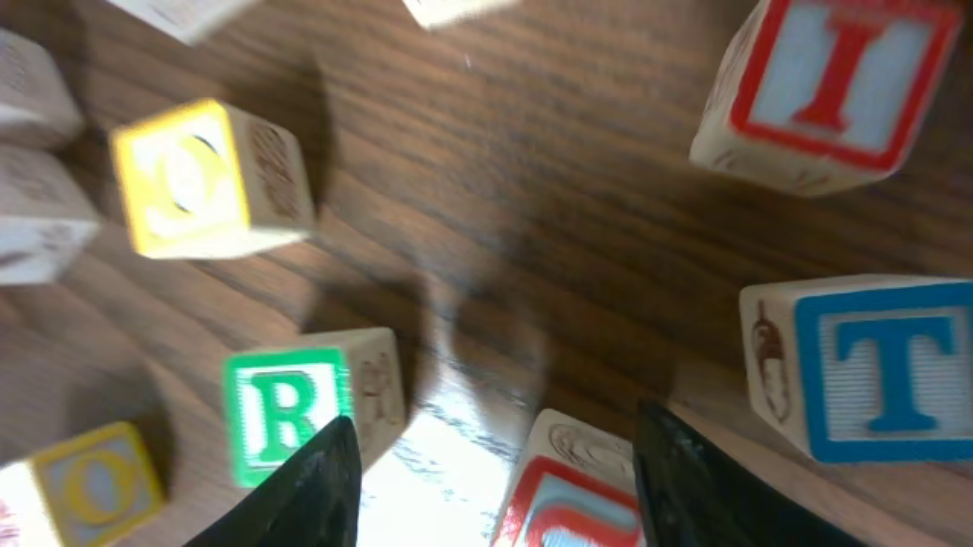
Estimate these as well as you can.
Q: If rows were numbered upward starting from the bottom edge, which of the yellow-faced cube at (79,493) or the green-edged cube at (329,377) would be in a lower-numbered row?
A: the yellow-faced cube
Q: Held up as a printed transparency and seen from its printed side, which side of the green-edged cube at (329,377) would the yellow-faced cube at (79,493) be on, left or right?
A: left
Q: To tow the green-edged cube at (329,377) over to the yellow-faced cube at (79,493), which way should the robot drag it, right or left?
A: left
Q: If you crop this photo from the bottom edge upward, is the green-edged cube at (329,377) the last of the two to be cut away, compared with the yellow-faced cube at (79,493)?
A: yes
